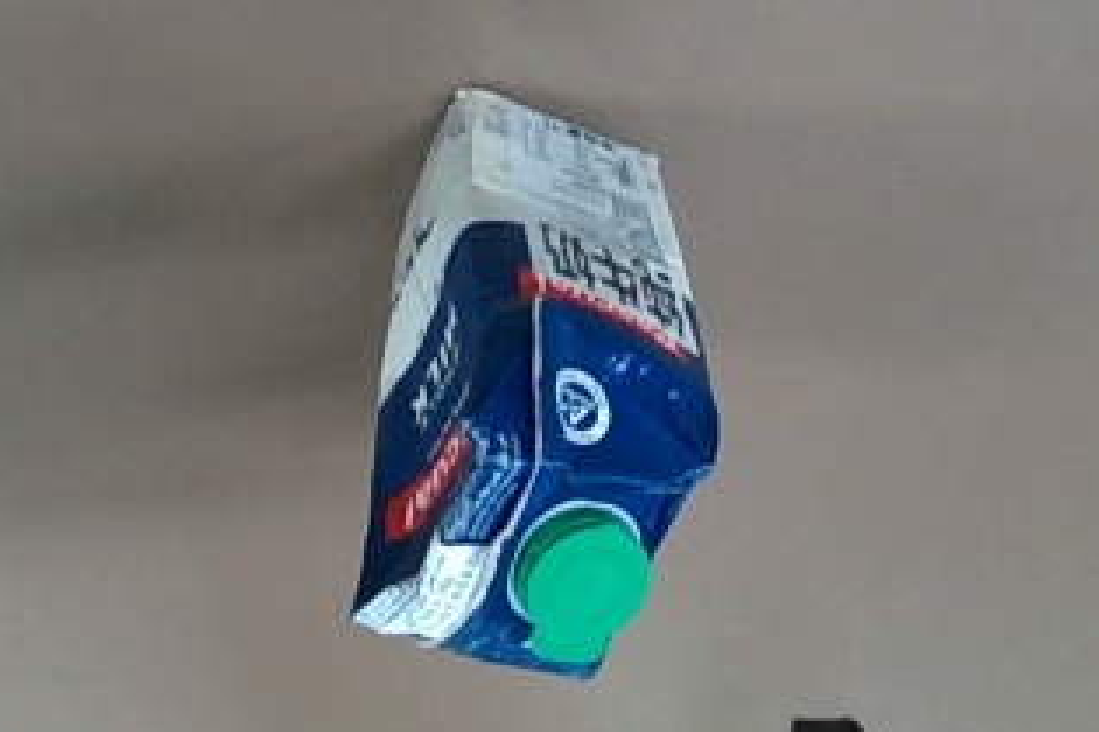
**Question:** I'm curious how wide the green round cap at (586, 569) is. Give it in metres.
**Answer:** 0.032 metres

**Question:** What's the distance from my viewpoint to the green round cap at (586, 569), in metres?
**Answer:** 0.310 metres

